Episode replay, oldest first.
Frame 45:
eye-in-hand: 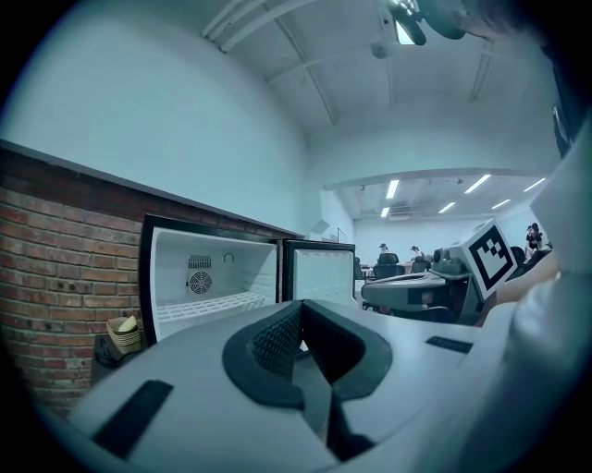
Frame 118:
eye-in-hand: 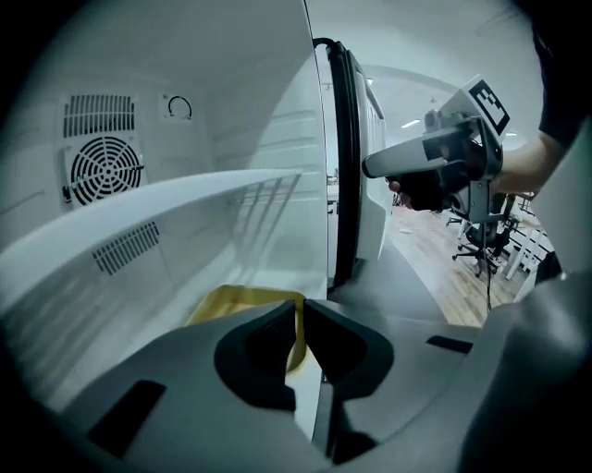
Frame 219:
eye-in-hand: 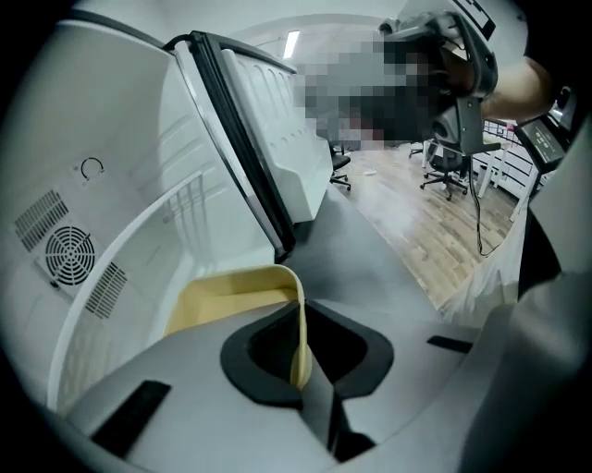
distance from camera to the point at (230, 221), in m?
0.27 metres

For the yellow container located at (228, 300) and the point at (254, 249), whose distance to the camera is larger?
the point at (254, 249)

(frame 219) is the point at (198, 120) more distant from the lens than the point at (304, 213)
no

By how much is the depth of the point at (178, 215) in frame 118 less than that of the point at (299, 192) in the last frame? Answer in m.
0.10 metres

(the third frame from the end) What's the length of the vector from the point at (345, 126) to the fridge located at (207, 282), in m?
2.53 metres

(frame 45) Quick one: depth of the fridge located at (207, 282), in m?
0.47 metres

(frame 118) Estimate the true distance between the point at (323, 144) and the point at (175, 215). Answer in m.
0.25 metres

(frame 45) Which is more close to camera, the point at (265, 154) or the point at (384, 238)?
the point at (265, 154)

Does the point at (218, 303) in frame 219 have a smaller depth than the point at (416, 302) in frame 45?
no

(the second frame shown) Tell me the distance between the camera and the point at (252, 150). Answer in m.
0.20 metres

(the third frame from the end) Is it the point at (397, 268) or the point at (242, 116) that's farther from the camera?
the point at (397, 268)

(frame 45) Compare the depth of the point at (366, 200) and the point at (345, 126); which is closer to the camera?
the point at (345, 126)

